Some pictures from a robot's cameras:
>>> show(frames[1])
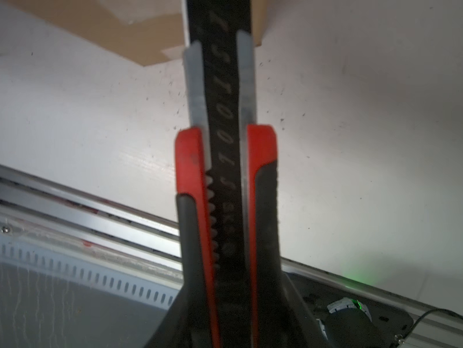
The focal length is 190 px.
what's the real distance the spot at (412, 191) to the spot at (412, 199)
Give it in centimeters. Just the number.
1
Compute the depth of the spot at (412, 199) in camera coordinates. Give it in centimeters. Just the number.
24
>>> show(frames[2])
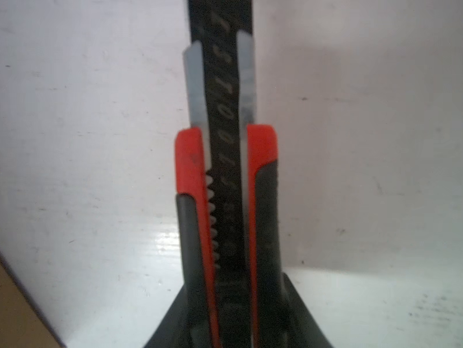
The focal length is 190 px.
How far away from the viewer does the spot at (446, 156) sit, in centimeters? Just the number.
8
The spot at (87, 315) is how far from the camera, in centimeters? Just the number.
13
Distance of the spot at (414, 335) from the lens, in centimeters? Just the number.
10
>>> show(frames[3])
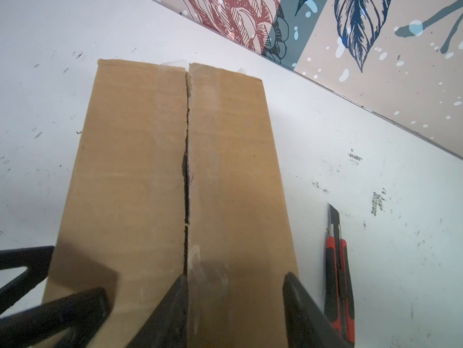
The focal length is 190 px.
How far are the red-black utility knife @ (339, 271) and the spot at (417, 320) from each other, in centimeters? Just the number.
15
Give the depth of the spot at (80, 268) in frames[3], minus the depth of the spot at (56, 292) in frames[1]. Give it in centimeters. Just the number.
-20
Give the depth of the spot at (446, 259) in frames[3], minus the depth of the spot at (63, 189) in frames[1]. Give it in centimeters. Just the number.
8
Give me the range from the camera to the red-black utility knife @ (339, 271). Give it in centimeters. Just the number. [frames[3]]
28
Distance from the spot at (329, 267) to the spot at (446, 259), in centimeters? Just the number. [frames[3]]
25
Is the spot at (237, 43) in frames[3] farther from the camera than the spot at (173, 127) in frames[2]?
yep
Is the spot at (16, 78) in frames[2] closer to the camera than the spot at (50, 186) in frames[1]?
yep
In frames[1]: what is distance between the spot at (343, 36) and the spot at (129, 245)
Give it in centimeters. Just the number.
36
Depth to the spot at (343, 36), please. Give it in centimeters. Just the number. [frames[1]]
20
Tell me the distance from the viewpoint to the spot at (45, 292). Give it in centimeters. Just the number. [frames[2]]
13
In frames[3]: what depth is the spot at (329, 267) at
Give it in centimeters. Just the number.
28
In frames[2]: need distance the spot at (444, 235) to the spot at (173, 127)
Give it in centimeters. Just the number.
14
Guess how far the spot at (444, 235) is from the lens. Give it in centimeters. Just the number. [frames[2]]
9
